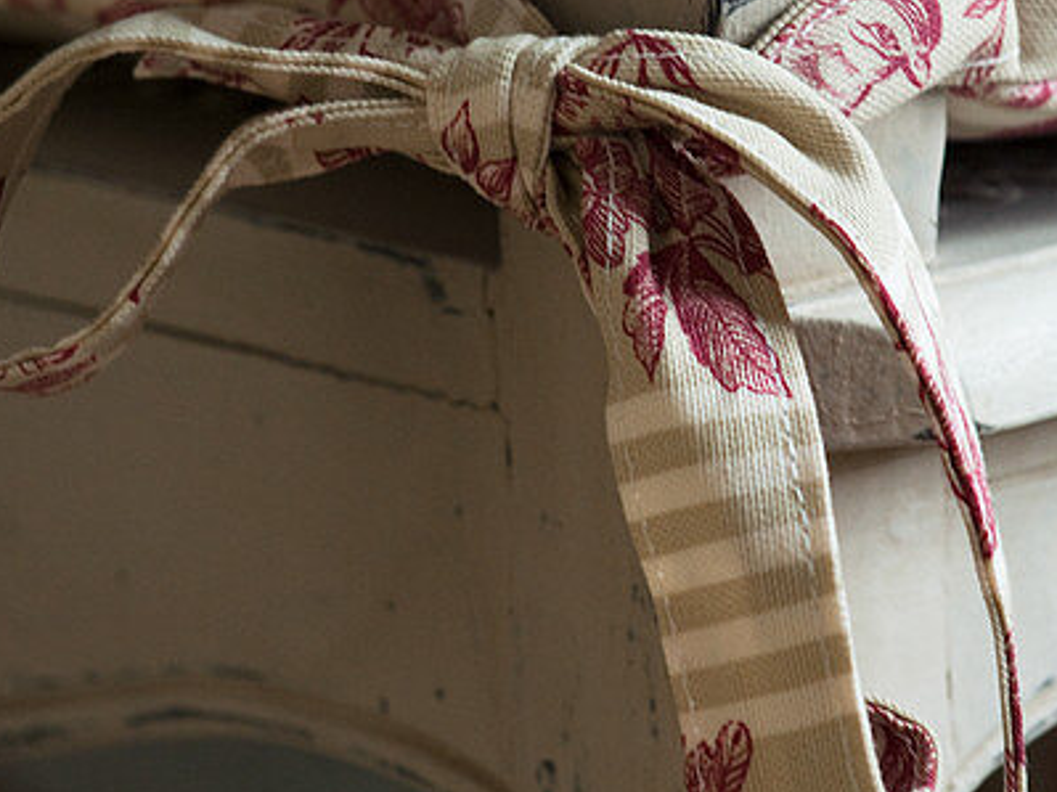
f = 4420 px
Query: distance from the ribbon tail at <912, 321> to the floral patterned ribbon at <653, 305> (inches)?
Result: 1.4
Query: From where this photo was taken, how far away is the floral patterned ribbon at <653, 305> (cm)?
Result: 60.3
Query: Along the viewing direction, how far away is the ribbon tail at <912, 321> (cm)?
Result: 59.7
